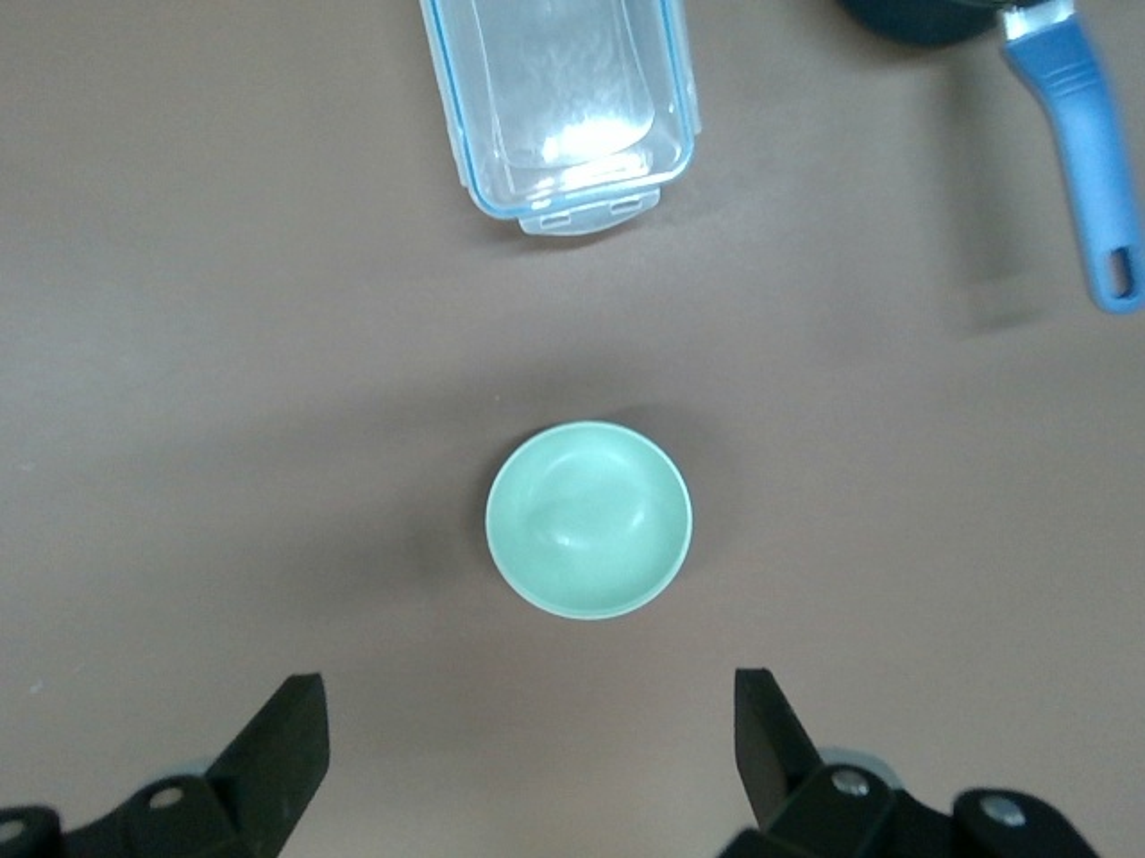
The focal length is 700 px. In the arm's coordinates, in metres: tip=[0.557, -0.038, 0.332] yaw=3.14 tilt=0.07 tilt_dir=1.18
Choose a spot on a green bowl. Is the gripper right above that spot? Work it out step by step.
Green bowl: at (591, 508)
Where the gripper would land: (568, 437)
Error right in the image ≈ 0.014 m
Error up in the image ≈ -0.054 m
Image right, in the arm's axes = (cos(yaw), sin(yaw)) = (cos(3.14), sin(3.14)) = (-1.000, 0.002)
Image up, in the arm's axes = (-sin(yaw), cos(yaw)) = (-0.002, -1.000)
Move = error right × image right + error up × image up = 0.014 × (-1.000, 0.002) + (-0.054) × (-0.002, -1.000) = (-0.014, 0.054) m
Target = tip + move = (0.557, -0.038) + (-0.014, 0.054) = (0.543, 0.016) m
Distance to move = √((-0.014)² + 0.054²) = 0.056 m
Lined up (within 0.02 m)? 0.056 ≥ 0.02, so no
